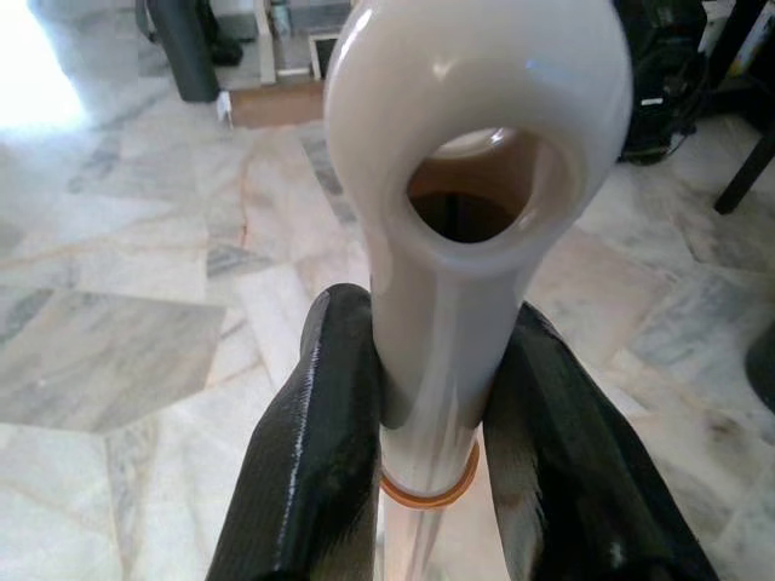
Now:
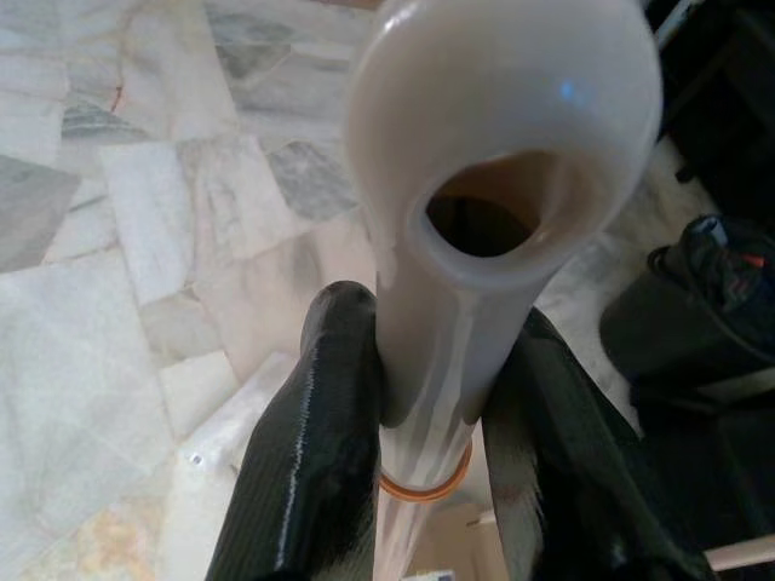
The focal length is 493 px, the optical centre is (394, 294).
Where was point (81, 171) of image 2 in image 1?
[225, 302]
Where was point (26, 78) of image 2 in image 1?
[177, 235]
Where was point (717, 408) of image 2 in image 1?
out of view
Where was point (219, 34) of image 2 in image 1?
[316, 160]
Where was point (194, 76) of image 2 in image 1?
[301, 202]
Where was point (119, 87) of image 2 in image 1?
[244, 226]
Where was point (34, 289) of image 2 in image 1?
[201, 411]
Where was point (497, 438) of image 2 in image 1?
on the gripper
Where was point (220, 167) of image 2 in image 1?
[335, 276]
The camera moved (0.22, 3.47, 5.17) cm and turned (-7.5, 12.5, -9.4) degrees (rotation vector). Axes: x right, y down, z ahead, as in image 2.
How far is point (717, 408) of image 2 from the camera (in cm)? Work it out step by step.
Same point in image 1: out of view, so can't triangulate
Estimated depth ≈ 86.4 cm
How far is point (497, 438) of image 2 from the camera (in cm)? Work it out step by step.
Same point in image 1: it moves with the camera, so can't triangulate
Estimated depth ≈ 7.8 cm
